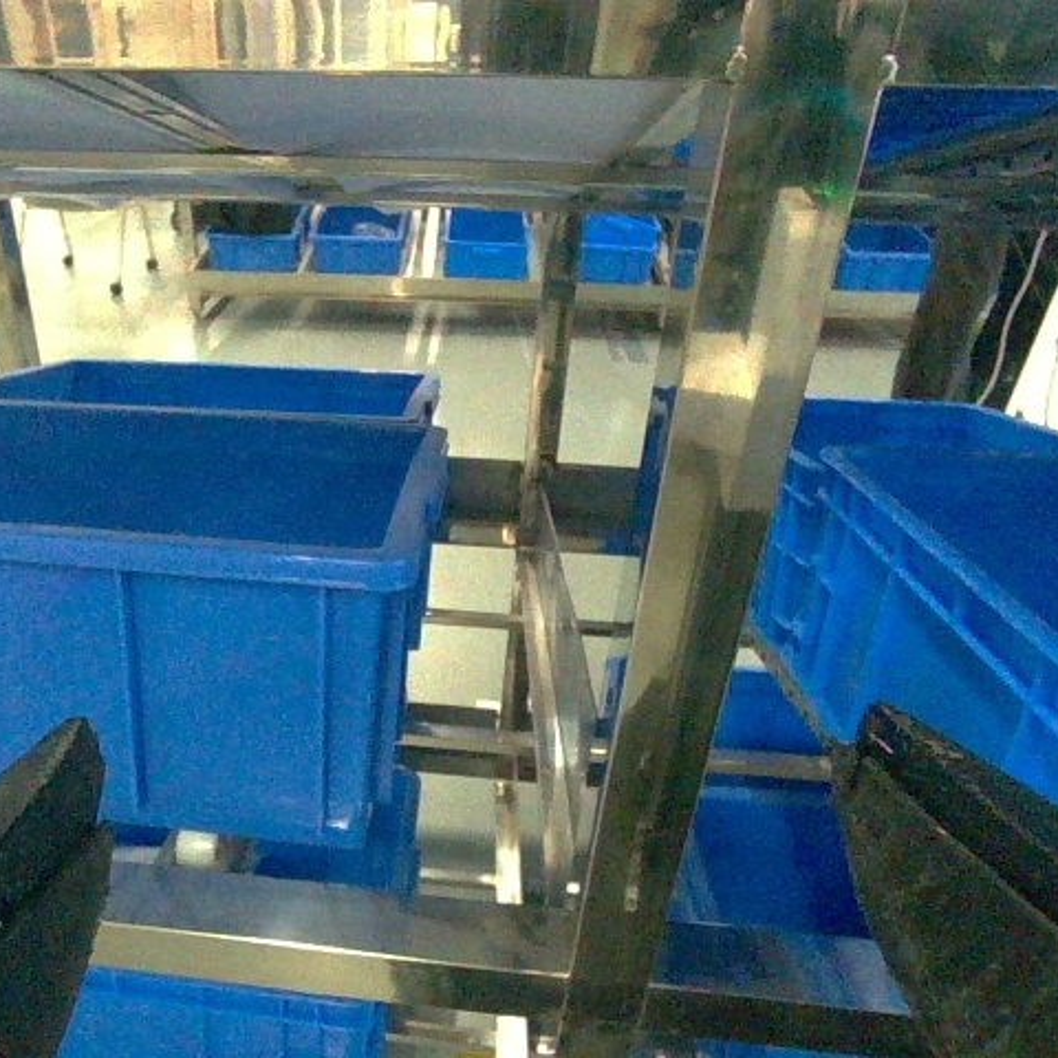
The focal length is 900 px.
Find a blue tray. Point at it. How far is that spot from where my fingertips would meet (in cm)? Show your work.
Where the fingertips would meet: at (479, 754), depth ≈ 10.0 cm
Blue tray: at (131, 384), depth ≈ 109.0 cm
Forward = object depth - fingertip depth = 109.0 - 10.0 = 99.0 cm
Right of the fingertips ≈ -34.0 cm
Down from the fingertips ≈ -22.8 cm
Distance = √(forward² + right² + down²) = √(99.0² + (-34.0)² + (-22.8)²) = 107.1 cm
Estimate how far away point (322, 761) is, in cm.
45.3
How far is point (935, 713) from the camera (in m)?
0.462
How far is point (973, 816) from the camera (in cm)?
7.9
